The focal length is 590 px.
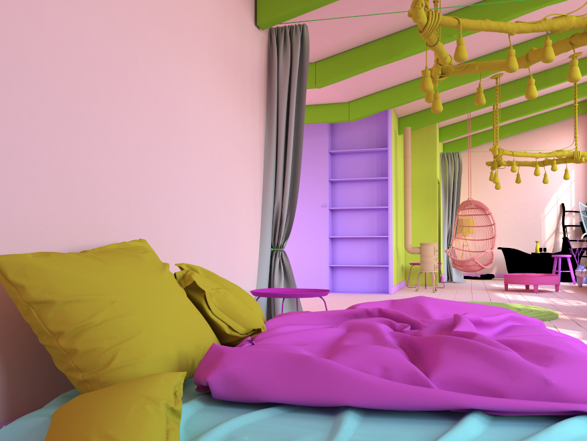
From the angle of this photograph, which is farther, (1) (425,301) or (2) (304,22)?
(2) (304,22)

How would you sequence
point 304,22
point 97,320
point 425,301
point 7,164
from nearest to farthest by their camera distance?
1. point 97,320
2. point 7,164
3. point 425,301
4. point 304,22

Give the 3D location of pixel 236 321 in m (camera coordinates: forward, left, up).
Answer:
(2.81, 0.27, -0.48)

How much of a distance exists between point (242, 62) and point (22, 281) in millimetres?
3147

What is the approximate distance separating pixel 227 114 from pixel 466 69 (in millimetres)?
2455

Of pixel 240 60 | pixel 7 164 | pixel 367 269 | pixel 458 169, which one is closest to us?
pixel 7 164

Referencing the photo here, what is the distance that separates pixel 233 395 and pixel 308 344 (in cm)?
54

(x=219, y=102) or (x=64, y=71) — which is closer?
(x=64, y=71)

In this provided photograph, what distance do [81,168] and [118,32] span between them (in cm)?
80

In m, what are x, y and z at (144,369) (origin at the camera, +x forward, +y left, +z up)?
(2.08, 0.53, -0.52)

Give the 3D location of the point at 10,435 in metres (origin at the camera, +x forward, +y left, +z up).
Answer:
(1.99, 0.96, -0.73)

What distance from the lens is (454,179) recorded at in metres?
12.7

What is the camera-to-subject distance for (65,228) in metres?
2.65

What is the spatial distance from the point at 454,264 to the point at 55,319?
30.8 feet

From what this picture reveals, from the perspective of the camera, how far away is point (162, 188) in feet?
11.5

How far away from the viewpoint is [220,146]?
4.33 m

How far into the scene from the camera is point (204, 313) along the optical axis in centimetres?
280

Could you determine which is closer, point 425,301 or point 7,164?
point 7,164

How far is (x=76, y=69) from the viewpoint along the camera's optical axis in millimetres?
2745

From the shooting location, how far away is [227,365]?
2057mm

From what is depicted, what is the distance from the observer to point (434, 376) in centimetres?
200

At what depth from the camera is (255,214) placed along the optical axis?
5.01 metres

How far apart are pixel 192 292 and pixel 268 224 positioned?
2430 millimetres
